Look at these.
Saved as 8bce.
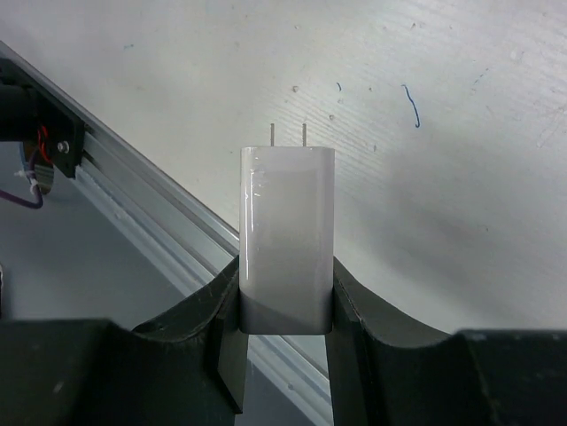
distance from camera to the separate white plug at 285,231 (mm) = 111
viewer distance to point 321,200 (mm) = 111
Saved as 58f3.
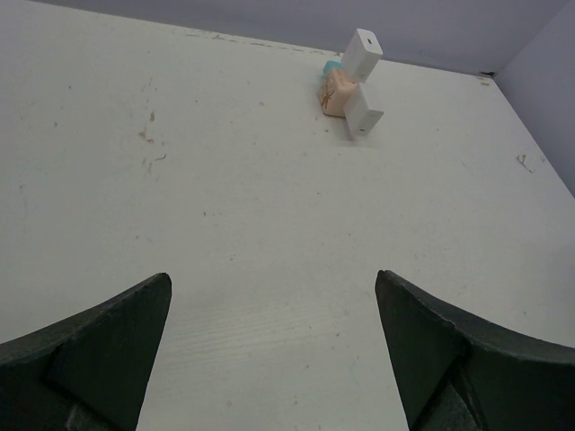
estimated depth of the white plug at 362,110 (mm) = 506
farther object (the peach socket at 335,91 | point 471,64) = point 471,64
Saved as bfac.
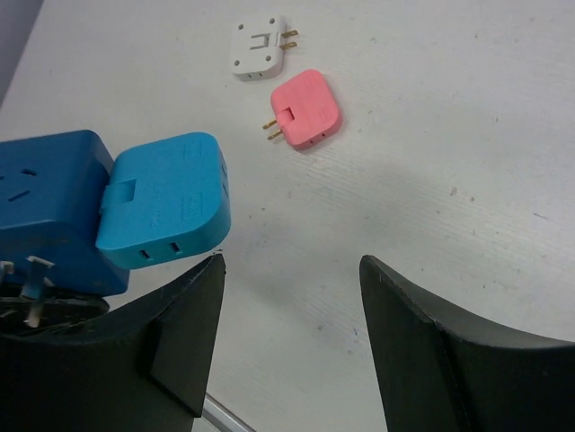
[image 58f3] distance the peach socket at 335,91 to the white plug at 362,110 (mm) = 60
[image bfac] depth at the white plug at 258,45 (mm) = 352
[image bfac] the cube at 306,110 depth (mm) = 323
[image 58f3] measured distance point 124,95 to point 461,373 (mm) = 494
